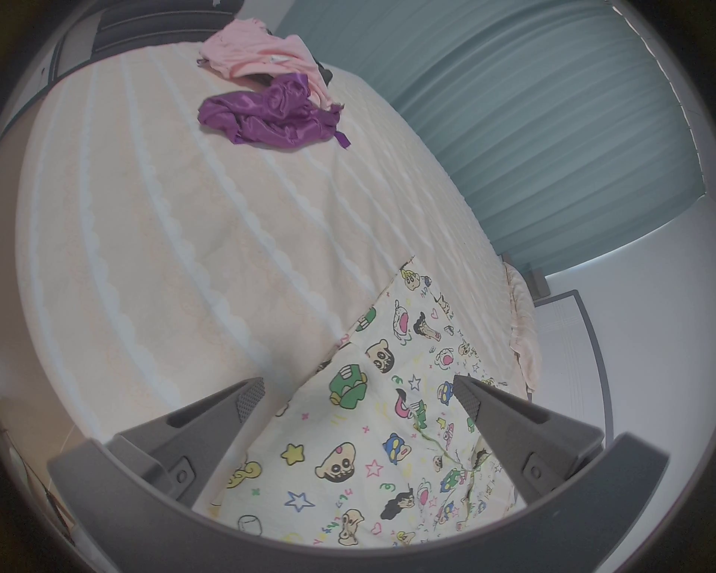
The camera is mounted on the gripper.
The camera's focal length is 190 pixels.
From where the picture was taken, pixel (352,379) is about 188 mm away.
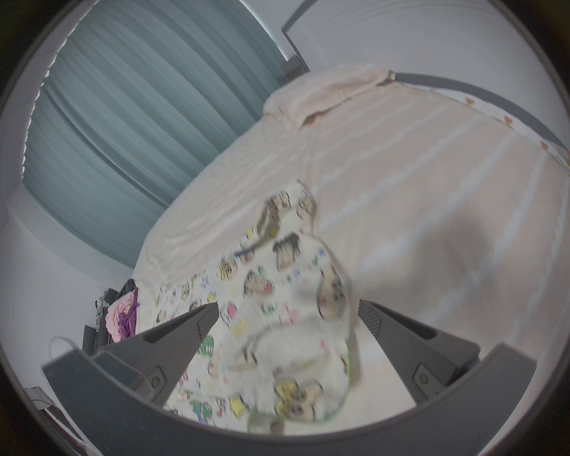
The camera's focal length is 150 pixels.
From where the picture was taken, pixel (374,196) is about 182 mm away.
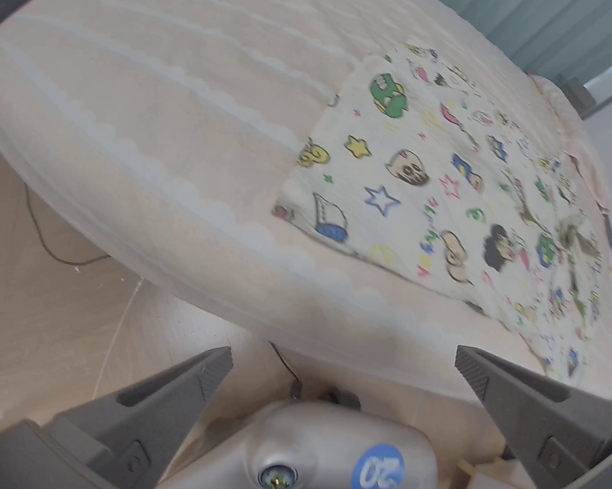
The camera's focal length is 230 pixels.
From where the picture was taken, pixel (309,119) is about 178 mm away.
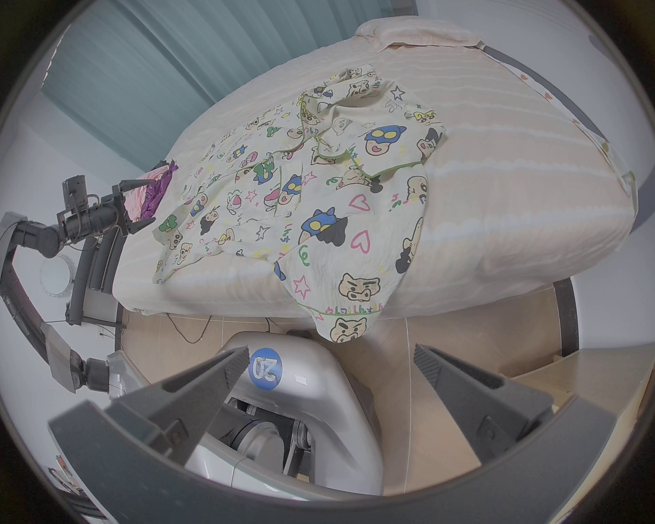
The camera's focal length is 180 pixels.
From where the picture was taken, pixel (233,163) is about 339 mm away.
